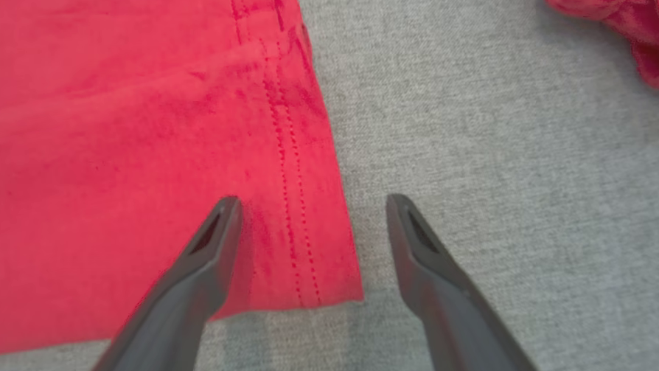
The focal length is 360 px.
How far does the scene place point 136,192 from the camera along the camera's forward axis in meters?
0.118

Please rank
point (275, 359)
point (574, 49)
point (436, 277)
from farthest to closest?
point (574, 49), point (275, 359), point (436, 277)

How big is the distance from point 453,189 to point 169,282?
0.089m

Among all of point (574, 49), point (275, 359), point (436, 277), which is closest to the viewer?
point (436, 277)

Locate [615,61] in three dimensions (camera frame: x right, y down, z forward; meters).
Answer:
(0.101, -0.044, 0.132)

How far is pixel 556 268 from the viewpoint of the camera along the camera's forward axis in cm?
11.6

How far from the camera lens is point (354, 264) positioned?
11.3 cm

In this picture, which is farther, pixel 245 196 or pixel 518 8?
pixel 518 8

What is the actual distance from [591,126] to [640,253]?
4.2cm

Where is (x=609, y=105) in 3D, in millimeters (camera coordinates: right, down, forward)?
(95, -27, 128)

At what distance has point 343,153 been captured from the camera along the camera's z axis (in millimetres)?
124

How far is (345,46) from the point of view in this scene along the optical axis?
0.134 metres

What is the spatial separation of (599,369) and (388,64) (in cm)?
11.5

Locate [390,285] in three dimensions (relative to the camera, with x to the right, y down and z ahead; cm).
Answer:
(1.8, 3.1, 11.4)

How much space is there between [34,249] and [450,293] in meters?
0.129

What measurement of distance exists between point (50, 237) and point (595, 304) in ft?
0.573

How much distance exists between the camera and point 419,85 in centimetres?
13.0

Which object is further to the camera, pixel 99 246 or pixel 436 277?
pixel 99 246

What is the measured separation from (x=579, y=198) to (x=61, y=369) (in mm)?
173

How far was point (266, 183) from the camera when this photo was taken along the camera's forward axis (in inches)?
4.59

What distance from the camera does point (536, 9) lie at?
0.138 m

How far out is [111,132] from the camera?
0.118m
